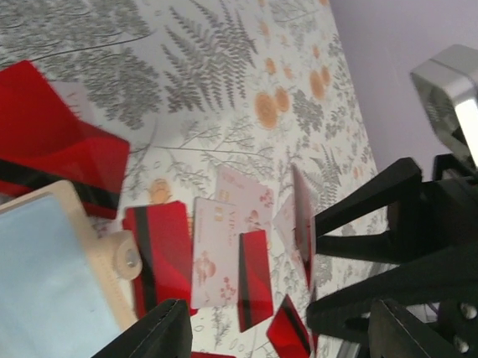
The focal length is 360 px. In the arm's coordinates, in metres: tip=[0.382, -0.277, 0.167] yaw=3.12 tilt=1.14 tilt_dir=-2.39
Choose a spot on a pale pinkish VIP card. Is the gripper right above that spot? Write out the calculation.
Pale pinkish VIP card: at (217, 220)
Going straight down, the gripper lands at: (26, 302)
Gap right in the picture: about 0.141 m
Gap up in the picture: about 0.061 m
Picture right, in the arm's axes = (cos(yaw), sin(yaw)) = (cos(3.12), sin(3.12)) = (-1.000, 0.022)
Picture up, in the arm's axes = (-sin(yaw), cos(yaw)) = (-0.022, -1.000)
Move = gap right * picture right + gap up * picture up = 0.141 * (-1.000, 0.022) + 0.061 * (-0.022, -1.000) = (-0.142, -0.058) m
Target = tip + move = (0.382, -0.277) + (-0.142, -0.058) = (0.240, -0.335) m
Length of the move = sqrt((-0.142)^2 + (-0.058)^2) = 0.153 m
Lined up (within 0.02 m)? 0.153 >= 0.02, so no
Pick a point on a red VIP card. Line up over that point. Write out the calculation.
Red VIP card: at (254, 274)
Going straight down, the gripper lands at: (26, 302)
Gap right in the picture: about 0.196 m
Gap up in the picture: about 0.016 m
Picture right, in the arm's axes = (cos(yaw), sin(yaw)) = (cos(3.12), sin(3.12)) = (-1.000, 0.022)
Picture up, in the arm's axes = (-sin(yaw), cos(yaw)) = (-0.022, -1.000)
Move = gap right * picture right + gap up * picture up = 0.196 * (-1.000, 0.022) + 0.016 * (-0.022, -1.000) = (-0.196, -0.012) m
Target = tip + move = (0.382, -0.277) + (-0.196, -0.012) = (0.186, -0.289) m
Length of the move = sqrt((-0.196)^2 + (-0.012)^2) = 0.196 m
Lined up already (within 0.02 m)? 0.196 >= 0.02, so no
